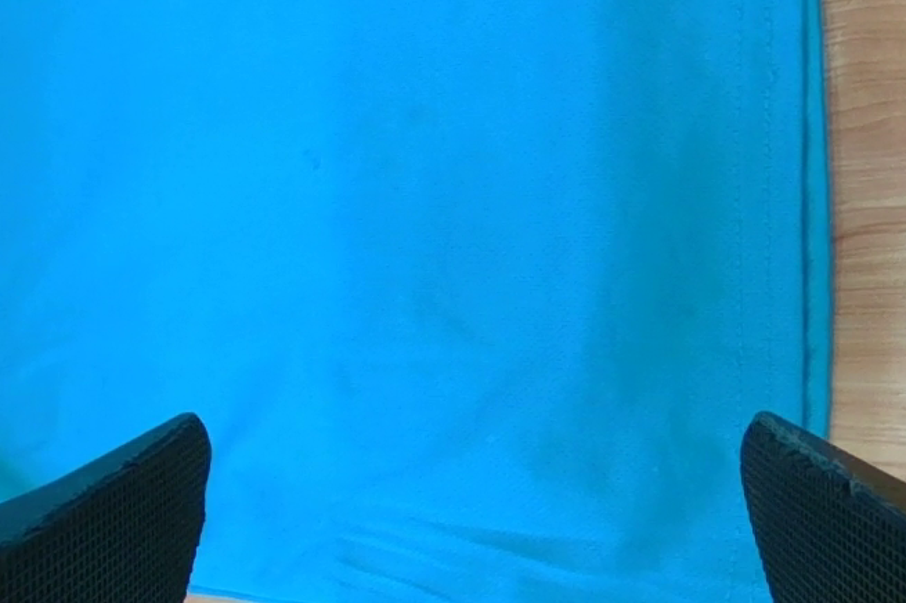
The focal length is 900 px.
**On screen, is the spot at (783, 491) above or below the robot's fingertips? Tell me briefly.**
The spot at (783, 491) appears below the robot's fingertips in the picture.

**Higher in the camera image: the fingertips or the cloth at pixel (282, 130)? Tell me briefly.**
In the camera image, the cloth at pixel (282, 130) appears higher than the fingertips.

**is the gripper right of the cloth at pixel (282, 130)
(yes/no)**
yes

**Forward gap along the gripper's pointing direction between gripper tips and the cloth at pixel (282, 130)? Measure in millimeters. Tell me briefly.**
149 millimetres from the fingertips.

